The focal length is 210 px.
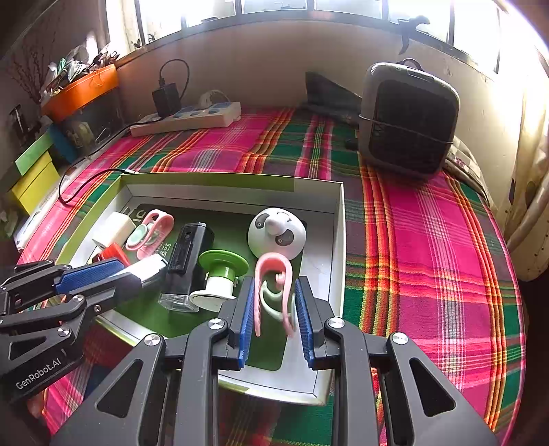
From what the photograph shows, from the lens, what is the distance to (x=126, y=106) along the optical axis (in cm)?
42.9

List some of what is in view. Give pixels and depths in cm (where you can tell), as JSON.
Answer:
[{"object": "shallow box", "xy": [338, 220]}, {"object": "power strip", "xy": [185, 118], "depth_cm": 32.7}, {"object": "panda fan", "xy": [276, 232], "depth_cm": 14.4}, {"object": "green-and-white spool", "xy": [220, 278], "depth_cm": 12.5}, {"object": "pink clip", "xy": [275, 292], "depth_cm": 12.8}, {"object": "grey heater", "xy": [408, 120], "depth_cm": 16.8}]

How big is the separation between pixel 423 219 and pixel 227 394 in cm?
22.9

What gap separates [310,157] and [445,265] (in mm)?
196

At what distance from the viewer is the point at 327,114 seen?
0.335 m

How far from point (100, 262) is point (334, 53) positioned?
0.445 meters

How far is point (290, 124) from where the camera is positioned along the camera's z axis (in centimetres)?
32.4

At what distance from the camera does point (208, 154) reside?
0.833ft

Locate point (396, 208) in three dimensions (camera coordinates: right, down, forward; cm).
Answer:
(12.4, -2.2, 18.8)

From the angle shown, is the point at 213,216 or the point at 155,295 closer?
the point at 155,295

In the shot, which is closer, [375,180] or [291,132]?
[375,180]

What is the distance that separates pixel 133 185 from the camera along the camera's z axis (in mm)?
205

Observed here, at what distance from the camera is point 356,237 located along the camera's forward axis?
0.553 feet

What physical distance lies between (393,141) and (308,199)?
130mm

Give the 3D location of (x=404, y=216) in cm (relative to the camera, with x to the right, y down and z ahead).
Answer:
(13.0, -1.3, 18.1)

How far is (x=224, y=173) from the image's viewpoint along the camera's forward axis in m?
0.171

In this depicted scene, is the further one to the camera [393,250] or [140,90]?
[140,90]

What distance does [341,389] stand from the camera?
0.047 meters
